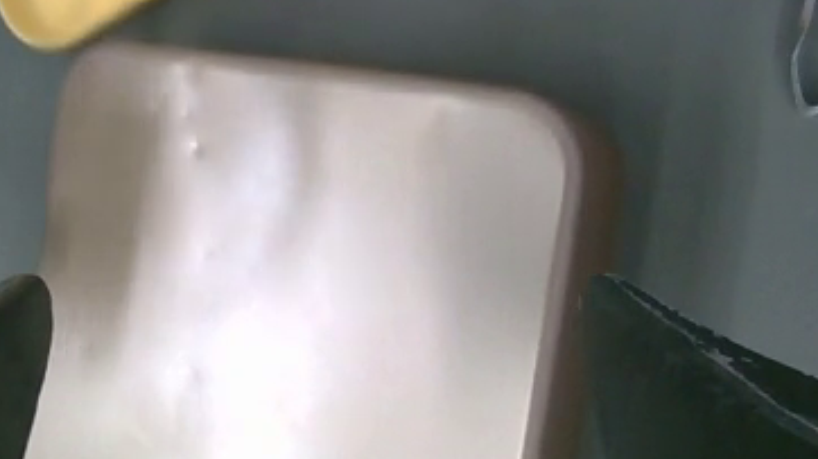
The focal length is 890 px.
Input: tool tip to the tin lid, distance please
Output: 12.1 centimetres
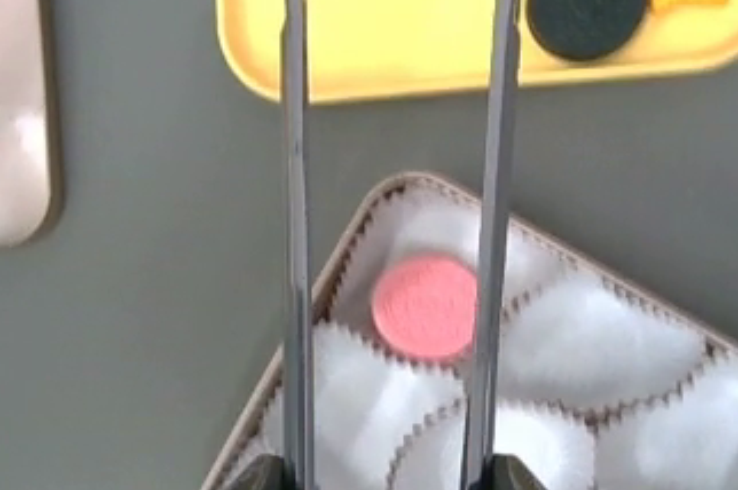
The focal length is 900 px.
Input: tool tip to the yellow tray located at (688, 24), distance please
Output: 26.9 centimetres
